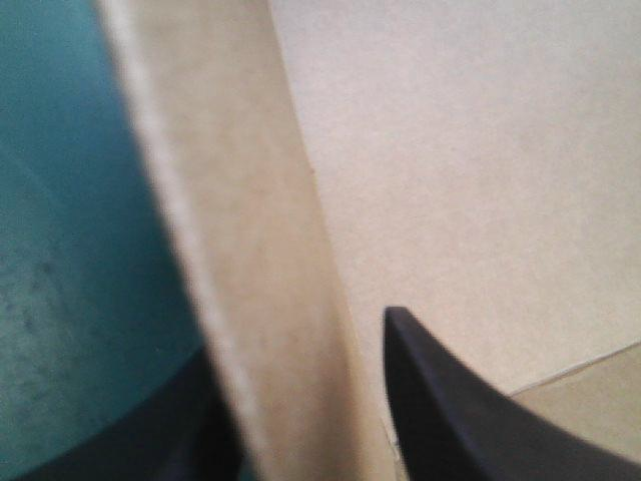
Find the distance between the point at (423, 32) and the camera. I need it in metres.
Close to 0.172 m.
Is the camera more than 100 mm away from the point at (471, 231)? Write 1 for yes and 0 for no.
1
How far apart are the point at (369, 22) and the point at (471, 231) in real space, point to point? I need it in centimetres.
About 8.5 cm apart.
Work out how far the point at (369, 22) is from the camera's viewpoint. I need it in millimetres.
169 mm or so.
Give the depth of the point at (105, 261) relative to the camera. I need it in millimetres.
Maybe 170 mm.
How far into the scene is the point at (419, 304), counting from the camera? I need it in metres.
The point at (419, 304) sits about 0.192 m away.
